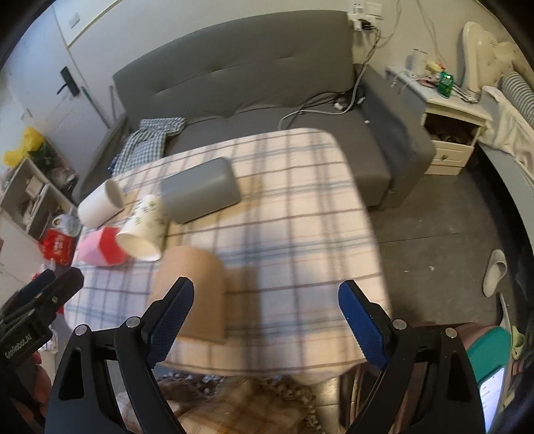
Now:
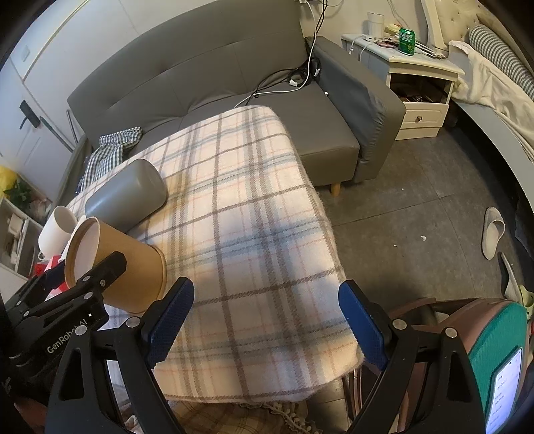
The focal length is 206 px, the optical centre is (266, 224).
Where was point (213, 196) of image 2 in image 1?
[286, 203]
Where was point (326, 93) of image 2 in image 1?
[367, 122]
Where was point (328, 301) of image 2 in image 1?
[372, 296]
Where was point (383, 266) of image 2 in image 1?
[392, 288]
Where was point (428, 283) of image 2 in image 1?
[429, 309]
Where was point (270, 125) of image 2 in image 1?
[333, 152]
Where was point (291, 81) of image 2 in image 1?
[336, 104]
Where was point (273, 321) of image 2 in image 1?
[332, 306]
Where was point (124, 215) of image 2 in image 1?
[203, 204]
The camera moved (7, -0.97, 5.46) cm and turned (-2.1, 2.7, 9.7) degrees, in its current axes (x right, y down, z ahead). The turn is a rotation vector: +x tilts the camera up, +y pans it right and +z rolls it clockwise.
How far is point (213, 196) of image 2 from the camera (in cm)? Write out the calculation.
Same point in image 1: (286, 203)
Lens distortion: small
Without the rotation = (286, 203) rotated by (2.1, -2.7, -9.7) degrees = (272, 193)
Disparity in x = 272 - 213 = 59 px
Pixels from centre = 272 - 266 = 6 px
Depth = (focal length * move right - pixels from centre * move ahead) / disparity = (206 * 7 - 6 * 5.46) / 59 = (1442 - 32.76) / 59 = 1409.24 / 59 = 23.9 cm
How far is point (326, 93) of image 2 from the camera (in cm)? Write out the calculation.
Same point in image 1: (367, 122)
Lens distortion: too large to triangulate
Depth by eye: about 62.1 cm
